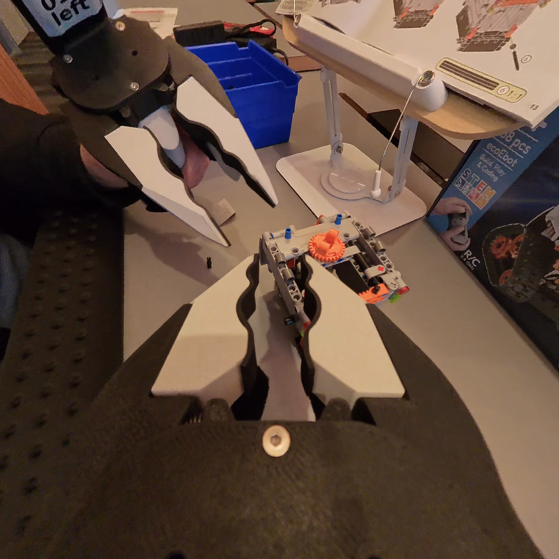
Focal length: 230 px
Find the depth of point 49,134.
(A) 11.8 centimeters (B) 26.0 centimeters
(B)
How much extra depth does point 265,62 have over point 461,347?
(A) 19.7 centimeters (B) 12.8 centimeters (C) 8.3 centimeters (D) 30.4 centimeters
(A)
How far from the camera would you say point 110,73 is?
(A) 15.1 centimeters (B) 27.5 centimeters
(A)
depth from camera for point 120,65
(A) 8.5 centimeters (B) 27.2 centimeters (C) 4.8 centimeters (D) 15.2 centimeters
(D)
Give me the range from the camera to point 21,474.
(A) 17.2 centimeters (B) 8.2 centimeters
(A)
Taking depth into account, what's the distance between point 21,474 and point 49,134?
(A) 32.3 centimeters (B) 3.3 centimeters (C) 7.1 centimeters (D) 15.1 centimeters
(A)
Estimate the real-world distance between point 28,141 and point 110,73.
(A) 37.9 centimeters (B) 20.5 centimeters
(B)
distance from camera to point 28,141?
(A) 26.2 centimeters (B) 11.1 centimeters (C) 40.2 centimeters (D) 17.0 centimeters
(A)
